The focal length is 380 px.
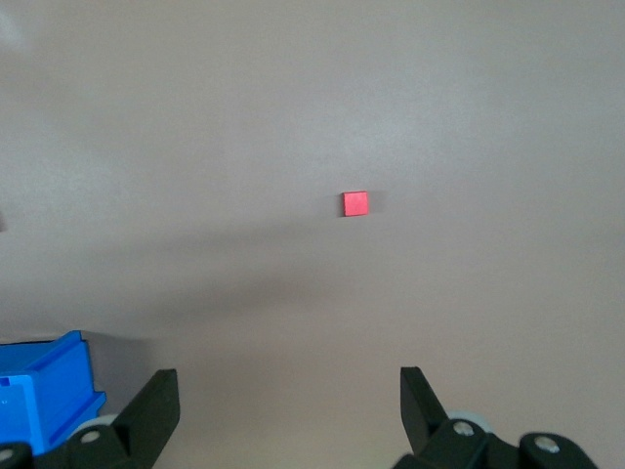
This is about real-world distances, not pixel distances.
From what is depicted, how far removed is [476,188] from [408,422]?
54.2 cm

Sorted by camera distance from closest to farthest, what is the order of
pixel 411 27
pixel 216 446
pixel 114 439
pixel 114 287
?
pixel 114 439, pixel 411 27, pixel 114 287, pixel 216 446

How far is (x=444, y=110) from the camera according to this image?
588 millimetres

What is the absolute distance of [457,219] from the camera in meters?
0.61

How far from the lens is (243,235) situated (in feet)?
2.04

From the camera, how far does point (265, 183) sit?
61.0 centimetres

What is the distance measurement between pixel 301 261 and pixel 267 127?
0.22m

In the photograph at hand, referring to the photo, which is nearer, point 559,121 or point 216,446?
point 559,121

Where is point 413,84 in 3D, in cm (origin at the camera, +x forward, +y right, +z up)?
(58.2, 15.3, 23.5)

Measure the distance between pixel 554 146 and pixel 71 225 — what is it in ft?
2.61

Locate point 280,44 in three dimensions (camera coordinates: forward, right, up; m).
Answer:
(0.577, -0.052, 0.294)

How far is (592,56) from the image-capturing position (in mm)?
572

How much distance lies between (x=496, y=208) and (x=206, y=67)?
1.678 feet

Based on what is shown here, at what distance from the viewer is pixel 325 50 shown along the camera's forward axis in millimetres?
577

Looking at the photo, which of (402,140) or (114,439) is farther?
(402,140)

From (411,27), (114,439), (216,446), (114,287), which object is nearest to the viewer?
(114,439)

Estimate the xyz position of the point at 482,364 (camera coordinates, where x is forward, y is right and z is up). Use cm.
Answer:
(65.1, 29.1, -22.3)

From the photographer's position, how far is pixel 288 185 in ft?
2.00

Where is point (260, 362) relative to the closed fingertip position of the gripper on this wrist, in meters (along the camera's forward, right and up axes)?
(0.493, -0.084, -0.160)

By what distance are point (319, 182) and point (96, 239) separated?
38.6 cm

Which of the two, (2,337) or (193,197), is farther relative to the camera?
(2,337)

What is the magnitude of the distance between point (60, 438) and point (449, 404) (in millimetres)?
623

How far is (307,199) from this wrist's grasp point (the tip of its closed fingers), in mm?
464

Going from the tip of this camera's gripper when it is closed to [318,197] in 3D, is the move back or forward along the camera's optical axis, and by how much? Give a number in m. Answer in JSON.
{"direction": "forward", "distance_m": 0.448}

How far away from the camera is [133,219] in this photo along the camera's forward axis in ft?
2.04

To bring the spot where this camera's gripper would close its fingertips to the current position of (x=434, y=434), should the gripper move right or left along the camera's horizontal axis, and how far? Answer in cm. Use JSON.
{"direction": "right", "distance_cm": 4.5}

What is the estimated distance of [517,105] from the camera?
0.58m
